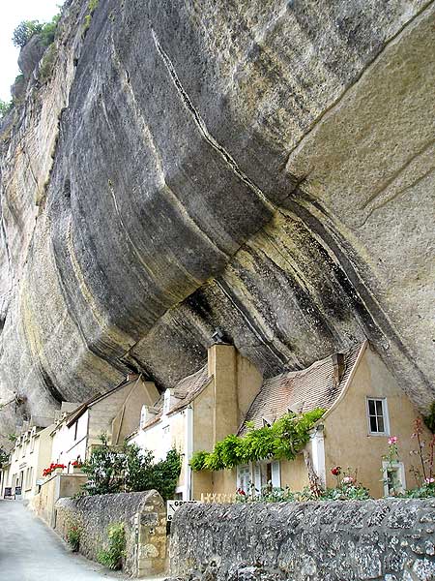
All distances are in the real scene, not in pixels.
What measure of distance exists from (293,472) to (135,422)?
41.9 feet

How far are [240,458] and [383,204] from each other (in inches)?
342

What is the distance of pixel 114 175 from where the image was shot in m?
18.5

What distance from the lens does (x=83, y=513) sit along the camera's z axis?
53.5 ft

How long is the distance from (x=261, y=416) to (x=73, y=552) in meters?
7.00

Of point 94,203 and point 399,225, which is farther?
point 94,203

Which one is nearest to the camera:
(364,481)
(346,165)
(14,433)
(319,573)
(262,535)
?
(319,573)

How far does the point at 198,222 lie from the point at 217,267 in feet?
6.31

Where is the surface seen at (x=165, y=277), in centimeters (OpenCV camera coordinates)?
(-169, -43, 1870)

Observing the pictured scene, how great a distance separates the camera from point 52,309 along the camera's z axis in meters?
28.4

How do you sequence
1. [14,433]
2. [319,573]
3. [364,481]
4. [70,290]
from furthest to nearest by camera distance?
[14,433] → [70,290] → [364,481] → [319,573]

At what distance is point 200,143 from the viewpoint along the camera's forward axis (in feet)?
47.2

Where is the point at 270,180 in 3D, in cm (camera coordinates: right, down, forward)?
(127, -265, 1385)

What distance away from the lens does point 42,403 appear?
123 ft

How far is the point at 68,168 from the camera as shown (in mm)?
23578

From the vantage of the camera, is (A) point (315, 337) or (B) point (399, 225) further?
(A) point (315, 337)

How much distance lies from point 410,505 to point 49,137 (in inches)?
1010

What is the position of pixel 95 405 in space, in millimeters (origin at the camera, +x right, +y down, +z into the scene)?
(-5561, 5209, 26062)

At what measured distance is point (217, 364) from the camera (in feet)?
67.2

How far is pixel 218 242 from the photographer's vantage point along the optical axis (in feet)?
53.6

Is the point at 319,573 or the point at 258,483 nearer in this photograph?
the point at 319,573

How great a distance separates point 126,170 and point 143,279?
151 inches

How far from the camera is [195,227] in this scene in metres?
16.2
